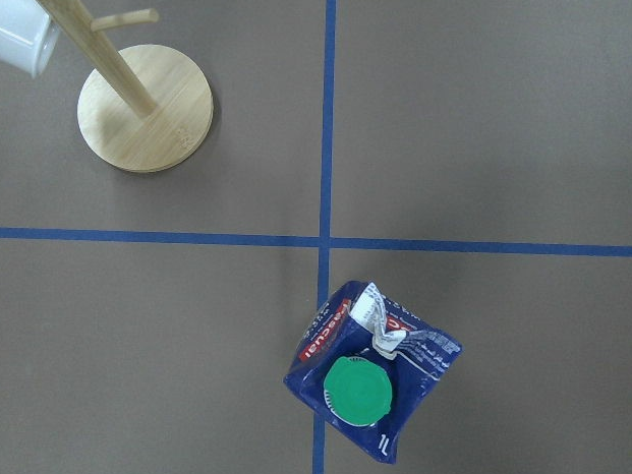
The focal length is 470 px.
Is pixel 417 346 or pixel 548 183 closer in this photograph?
pixel 417 346

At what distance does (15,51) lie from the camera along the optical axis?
1.039 ft

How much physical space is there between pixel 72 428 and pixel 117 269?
0.14 meters

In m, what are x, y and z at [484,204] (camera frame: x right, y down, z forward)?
(0.158, -0.030, 0.442)

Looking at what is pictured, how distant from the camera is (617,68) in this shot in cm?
46.3

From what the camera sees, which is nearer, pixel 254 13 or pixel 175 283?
pixel 175 283

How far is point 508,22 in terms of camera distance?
1.546 ft

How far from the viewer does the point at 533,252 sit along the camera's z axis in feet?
1.43

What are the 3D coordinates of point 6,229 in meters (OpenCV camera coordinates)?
(-0.287, -0.007, 0.440)

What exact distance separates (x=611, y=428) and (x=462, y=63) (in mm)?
362

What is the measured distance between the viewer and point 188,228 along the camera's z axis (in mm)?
439

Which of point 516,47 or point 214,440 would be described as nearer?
point 214,440

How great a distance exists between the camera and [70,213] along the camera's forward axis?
0.44 metres

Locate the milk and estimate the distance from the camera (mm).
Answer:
(371, 382), 230 mm

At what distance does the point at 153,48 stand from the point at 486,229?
14.12 inches

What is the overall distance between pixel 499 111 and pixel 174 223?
32.7cm

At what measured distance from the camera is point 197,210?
442 mm

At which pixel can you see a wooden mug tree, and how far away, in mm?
(146,106), 428 mm

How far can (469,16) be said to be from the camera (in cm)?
47.2
